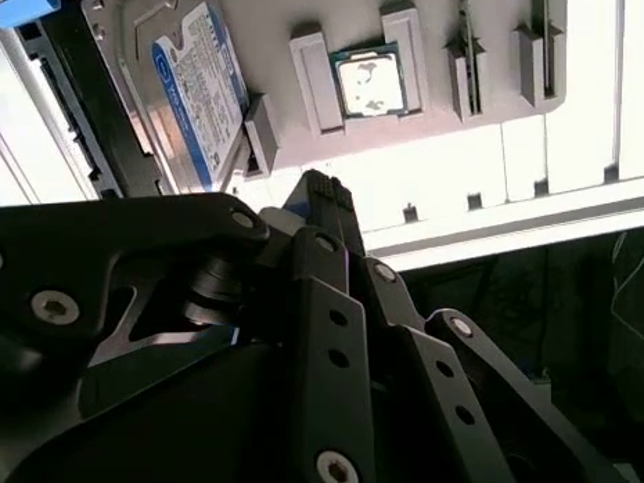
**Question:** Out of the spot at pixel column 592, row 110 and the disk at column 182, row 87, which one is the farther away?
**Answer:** The spot at pixel column 592, row 110

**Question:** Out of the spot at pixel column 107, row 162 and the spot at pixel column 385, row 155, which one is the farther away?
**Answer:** The spot at pixel column 385, row 155

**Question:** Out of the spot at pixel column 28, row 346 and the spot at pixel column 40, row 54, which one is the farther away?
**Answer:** The spot at pixel column 40, row 54

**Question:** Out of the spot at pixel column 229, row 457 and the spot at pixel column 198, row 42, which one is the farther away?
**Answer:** The spot at pixel column 198, row 42

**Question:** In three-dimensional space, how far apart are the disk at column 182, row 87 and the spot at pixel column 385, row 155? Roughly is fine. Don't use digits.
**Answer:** Sixteen centimetres

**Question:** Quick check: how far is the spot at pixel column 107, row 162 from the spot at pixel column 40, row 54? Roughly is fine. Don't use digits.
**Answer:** Four centimetres

